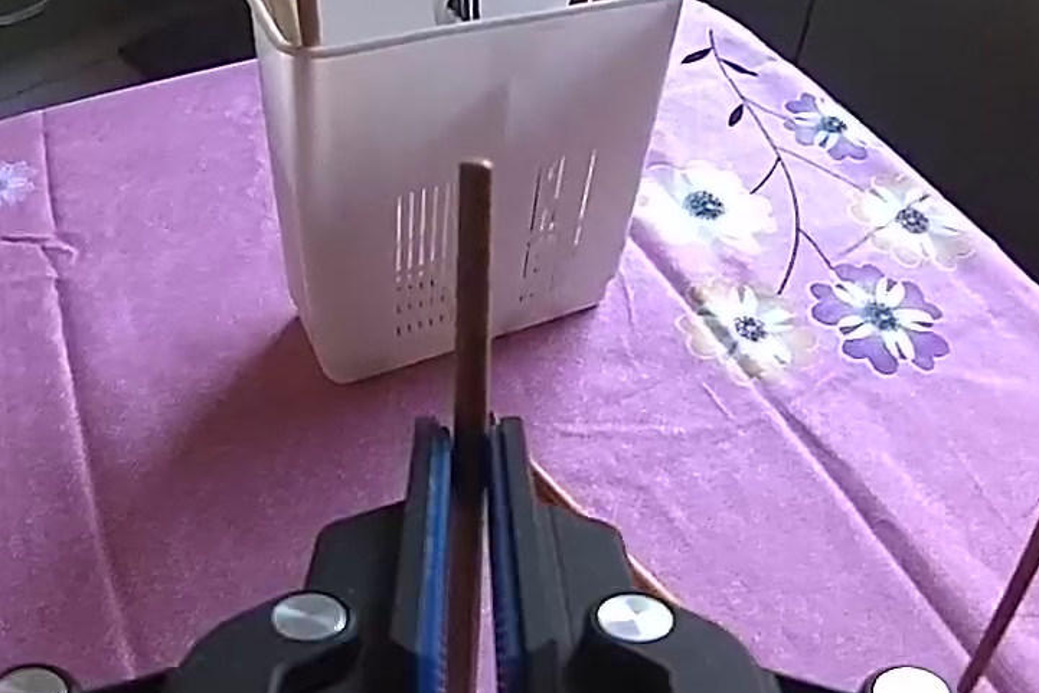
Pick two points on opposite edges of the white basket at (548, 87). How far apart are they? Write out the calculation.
True size: about 13.9 cm
Edges: (273, 176), (655, 119)
Size in pixels = sqrt((655 - 273)^2 + (176 - 119)^2) = 386 px
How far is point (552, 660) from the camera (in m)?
0.08
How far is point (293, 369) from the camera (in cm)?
35.8
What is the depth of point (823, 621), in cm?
28.0
